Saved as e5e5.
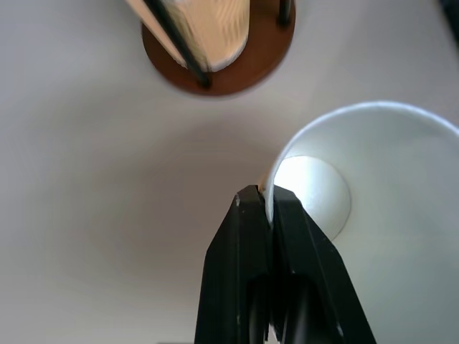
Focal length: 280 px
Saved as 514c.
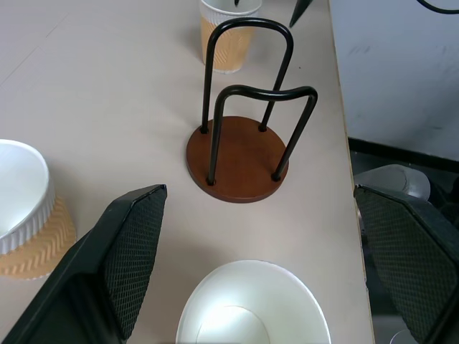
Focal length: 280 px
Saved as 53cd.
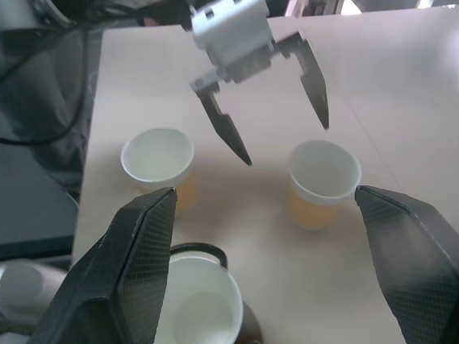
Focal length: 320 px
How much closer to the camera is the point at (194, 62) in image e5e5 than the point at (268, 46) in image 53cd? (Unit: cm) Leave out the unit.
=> 6.0
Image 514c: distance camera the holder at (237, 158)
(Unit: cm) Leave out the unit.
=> 28.1
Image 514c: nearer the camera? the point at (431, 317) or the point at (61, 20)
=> point at (431, 317)
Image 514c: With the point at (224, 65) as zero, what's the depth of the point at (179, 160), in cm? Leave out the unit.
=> -7.0
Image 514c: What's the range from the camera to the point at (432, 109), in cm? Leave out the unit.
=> 94.3
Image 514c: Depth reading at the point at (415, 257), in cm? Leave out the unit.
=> 7.0
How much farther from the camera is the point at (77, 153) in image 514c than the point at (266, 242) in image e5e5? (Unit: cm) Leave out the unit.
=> 20.5
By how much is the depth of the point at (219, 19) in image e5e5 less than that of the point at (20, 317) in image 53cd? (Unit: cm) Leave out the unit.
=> 25.5
